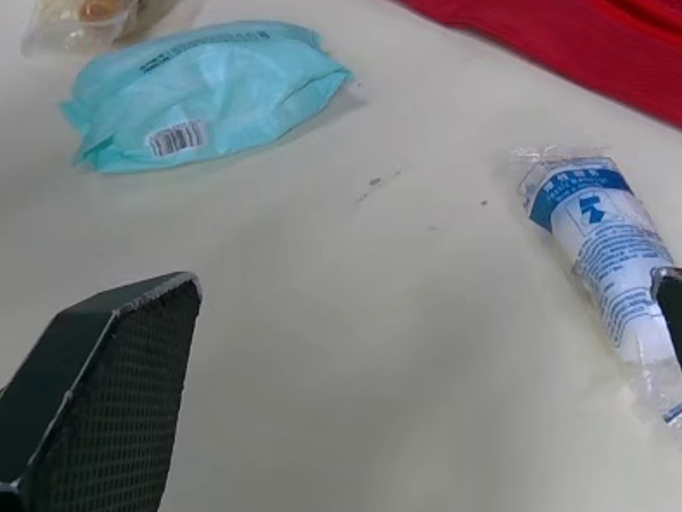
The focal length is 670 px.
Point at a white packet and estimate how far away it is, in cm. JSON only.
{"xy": [579, 196], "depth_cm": 20.9}
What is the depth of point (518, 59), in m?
0.288
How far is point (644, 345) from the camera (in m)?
0.188
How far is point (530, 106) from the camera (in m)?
0.276
